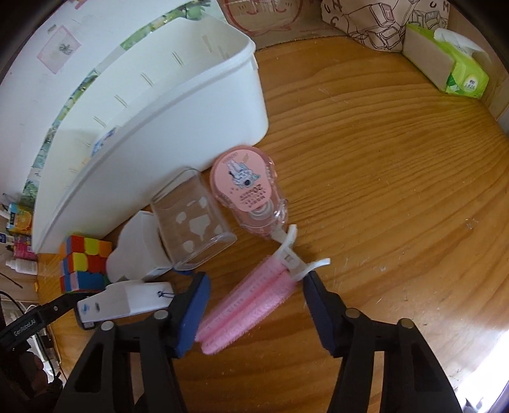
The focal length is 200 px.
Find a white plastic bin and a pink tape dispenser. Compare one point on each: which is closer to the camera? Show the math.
White plastic bin: pixel (183, 98), depth ≈ 7.9 cm
Pink tape dispenser: pixel (242, 175), depth ≈ 13.1 cm
Comparison: 7.9 < 13.1
Closer: white plastic bin
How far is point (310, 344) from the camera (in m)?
0.12
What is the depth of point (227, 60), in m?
0.07
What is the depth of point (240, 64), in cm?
7.2
